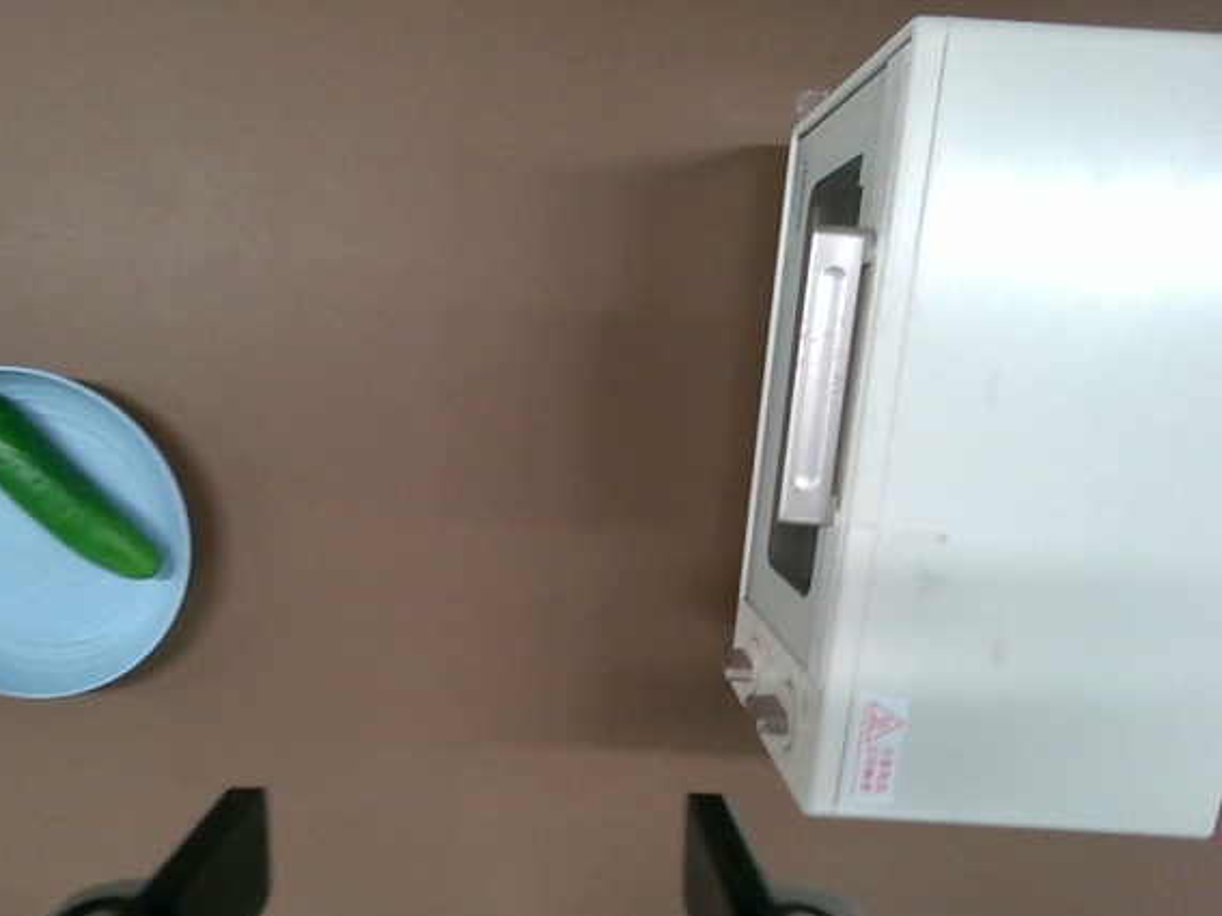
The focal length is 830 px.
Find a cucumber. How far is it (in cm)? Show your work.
Location: (3, 440)
Opposite edges: (30, 514), (77, 466)
Apparent size = √((77 − 30)² + (514 − 466)²) = 67 px
Real size ≈ 4.1 cm
Distance = focal length × real size / apparent size = 830 × 4.1 / 67 = 50.8 cm
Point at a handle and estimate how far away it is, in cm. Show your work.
Location: (837, 246)
Opposite edges: (801, 522), (842, 230)
Apparent size = √((842 − 801)² + (522 − 230)²) = 295 px
Real size ≈ 13.2 cm
Distance = focal length × real size / apparent size = 830 × 13.2 / 295 = 37.1 cm
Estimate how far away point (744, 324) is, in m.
0.56
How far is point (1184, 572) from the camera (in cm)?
37.4
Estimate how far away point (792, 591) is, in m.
0.44
